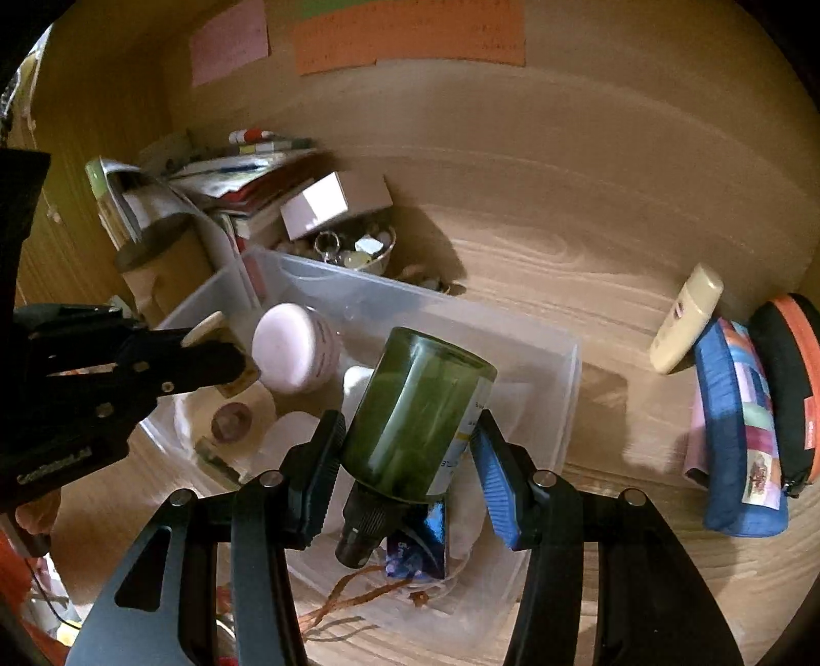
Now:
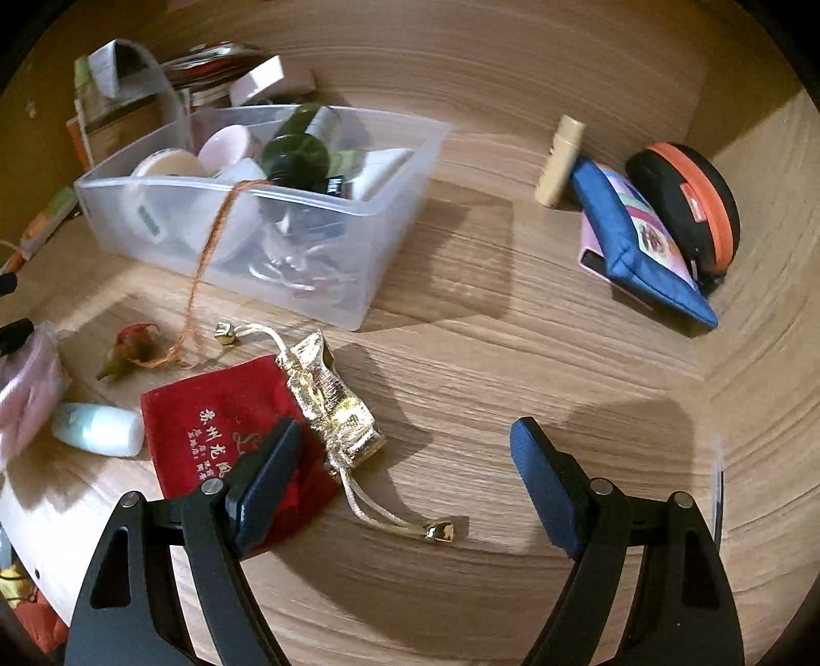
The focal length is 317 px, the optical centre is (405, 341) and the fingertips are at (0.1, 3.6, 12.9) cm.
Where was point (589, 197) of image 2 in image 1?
[710, 397]
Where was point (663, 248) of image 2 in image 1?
[765, 481]
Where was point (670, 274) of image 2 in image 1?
[760, 510]
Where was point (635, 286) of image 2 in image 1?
[722, 532]
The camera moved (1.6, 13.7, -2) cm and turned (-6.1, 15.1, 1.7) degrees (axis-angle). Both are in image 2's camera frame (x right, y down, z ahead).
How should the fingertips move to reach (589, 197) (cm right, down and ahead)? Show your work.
Same point in image 1: (710, 397)
Lens distortion: too large to triangulate
Estimated depth ≈ 21.8 cm
Right of the camera ≈ 15.8 cm
Down from the camera ≈ -12.3 cm
From the fingertips = (right, down, depth) − fingertips = (15.8, -12.3, 21.8) − (0.1, 3.6, 12.9) = (15.7, -15.9, 8.9) cm
Between the fingers? no
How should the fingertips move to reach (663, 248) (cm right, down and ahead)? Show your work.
Same point in image 1: (765, 481)
Lens distortion: too large to triangulate
Estimated depth ≈ 16.5 cm
Right of the camera ≈ 18.8 cm
Down from the camera ≈ -6.7 cm
From the fingertips = (right, down, depth) − fingertips = (18.8, -6.7, 16.5) − (0.1, 3.6, 12.9) = (18.7, -10.3, 3.6) cm
Between the fingers? no
